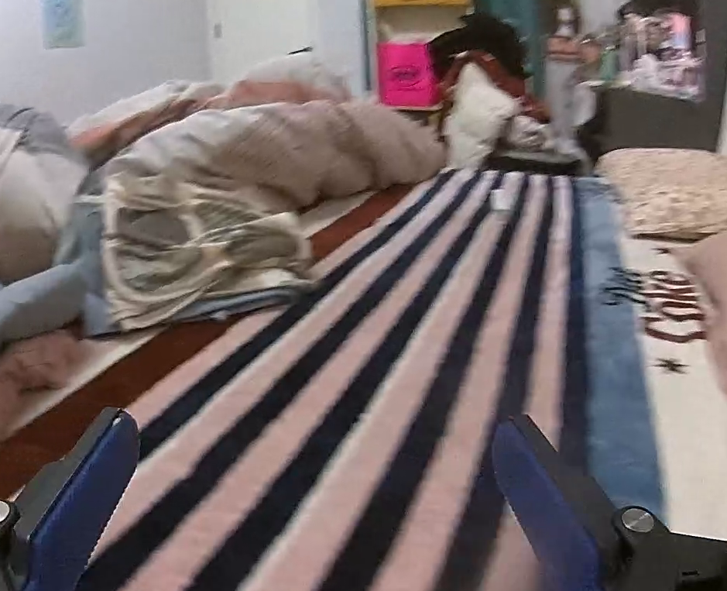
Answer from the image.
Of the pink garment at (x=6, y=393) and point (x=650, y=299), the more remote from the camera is point (x=650, y=299).
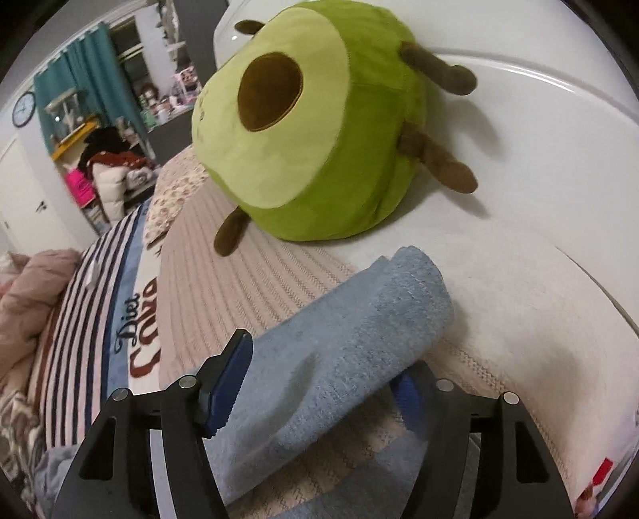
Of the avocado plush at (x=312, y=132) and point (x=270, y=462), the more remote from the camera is the avocado plush at (x=312, y=132).
